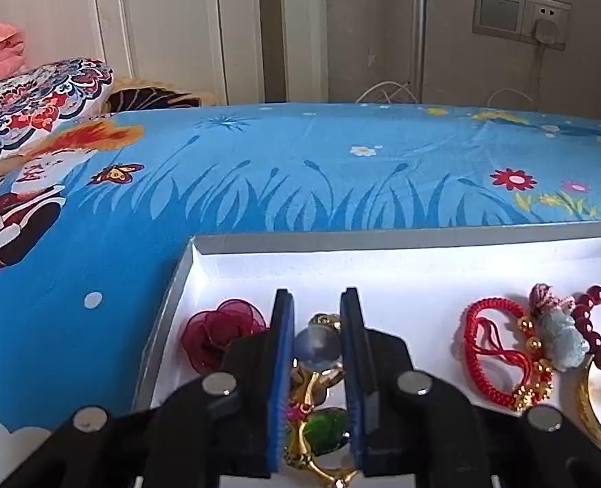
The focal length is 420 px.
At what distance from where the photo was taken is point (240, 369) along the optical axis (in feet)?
0.294

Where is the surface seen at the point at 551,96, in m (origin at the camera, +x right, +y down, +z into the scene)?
(0.459, -0.261, 0.643)

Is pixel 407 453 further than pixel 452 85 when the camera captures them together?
No

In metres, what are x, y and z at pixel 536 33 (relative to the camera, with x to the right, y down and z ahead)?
(0.407, -0.355, 0.582)

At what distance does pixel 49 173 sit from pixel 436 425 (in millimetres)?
383

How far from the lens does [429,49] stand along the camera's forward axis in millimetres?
669

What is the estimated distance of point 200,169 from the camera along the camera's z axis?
33.4 cm

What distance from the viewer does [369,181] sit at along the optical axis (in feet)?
1.040

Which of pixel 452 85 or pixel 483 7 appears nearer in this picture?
pixel 483 7

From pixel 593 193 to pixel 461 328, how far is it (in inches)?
7.91

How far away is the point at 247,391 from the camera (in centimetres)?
8.2

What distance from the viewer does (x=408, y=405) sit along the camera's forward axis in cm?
7.5

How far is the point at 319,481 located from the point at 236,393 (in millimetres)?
96

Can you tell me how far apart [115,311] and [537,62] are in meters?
0.743

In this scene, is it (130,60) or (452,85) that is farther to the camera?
(130,60)

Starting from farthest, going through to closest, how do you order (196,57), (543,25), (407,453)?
(196,57) > (543,25) > (407,453)

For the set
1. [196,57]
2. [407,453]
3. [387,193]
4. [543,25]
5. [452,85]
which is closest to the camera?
[407,453]

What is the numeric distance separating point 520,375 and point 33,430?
0.785ft

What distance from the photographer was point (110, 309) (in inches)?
9.07

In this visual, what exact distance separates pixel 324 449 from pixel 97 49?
973 millimetres

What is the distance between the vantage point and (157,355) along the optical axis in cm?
17.5

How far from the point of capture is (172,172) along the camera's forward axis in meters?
0.333

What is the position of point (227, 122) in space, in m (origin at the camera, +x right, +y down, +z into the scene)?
(-0.069, -0.112, 0.379)
